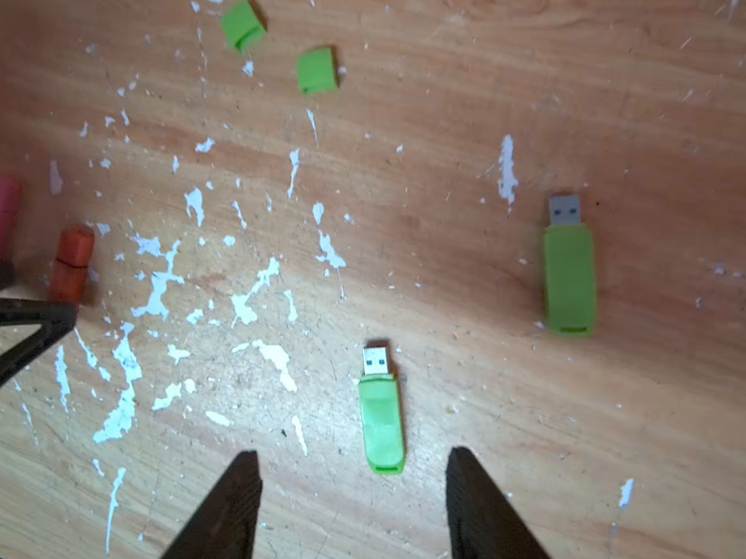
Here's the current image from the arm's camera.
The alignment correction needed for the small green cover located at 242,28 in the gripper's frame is 5.9 centimeters left and 9.6 centimeters up.
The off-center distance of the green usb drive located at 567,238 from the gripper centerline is 8.9 centimeters right.
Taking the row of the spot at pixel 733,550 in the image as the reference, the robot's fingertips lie above it.
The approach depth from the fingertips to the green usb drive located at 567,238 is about 8.7 centimeters.
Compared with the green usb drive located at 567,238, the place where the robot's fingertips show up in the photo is lower.
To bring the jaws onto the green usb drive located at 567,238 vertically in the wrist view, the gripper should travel 2.0 centimeters up.
